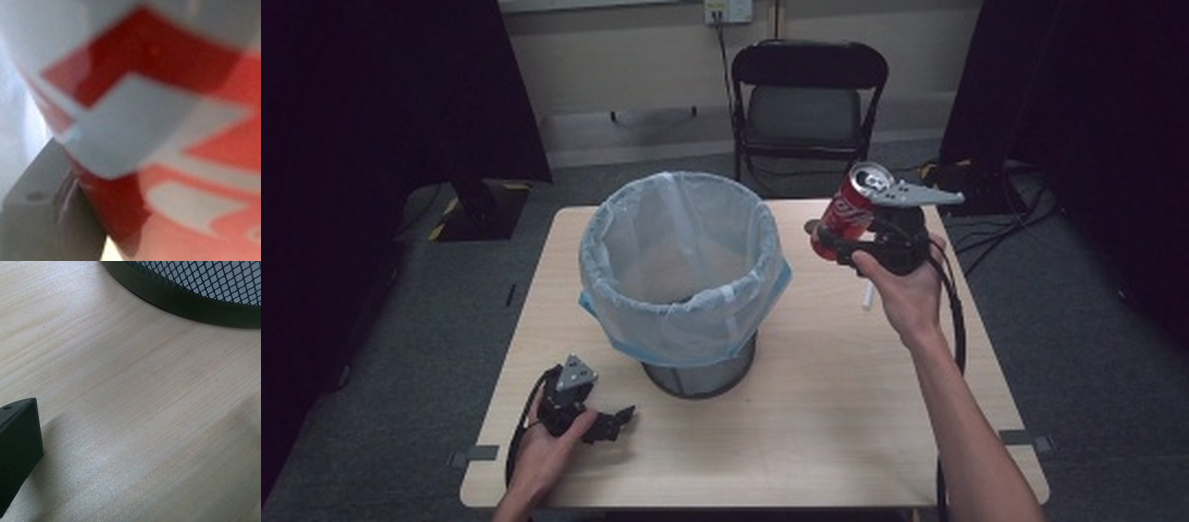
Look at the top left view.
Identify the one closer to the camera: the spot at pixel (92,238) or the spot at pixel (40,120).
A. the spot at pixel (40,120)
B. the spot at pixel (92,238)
B. the spot at pixel (92,238)
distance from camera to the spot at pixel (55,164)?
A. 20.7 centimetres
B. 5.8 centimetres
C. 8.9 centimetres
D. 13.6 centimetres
C. 8.9 centimetres
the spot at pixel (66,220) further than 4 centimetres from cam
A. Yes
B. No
A. Yes
